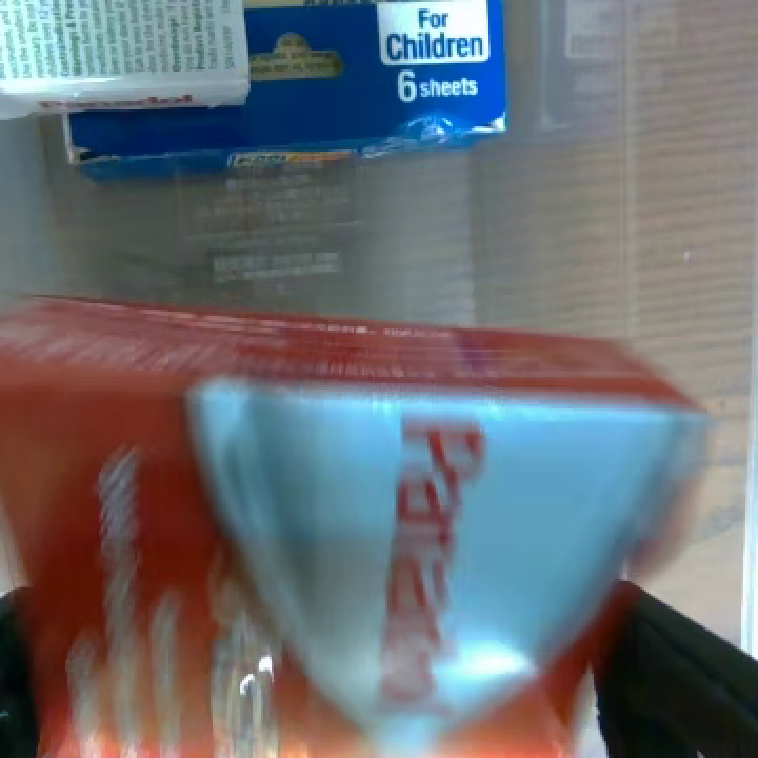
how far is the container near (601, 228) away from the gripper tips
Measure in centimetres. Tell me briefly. Something like 15.6 centimetres.
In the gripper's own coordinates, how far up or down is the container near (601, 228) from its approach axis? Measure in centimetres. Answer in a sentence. Go 2.4 centimetres up.
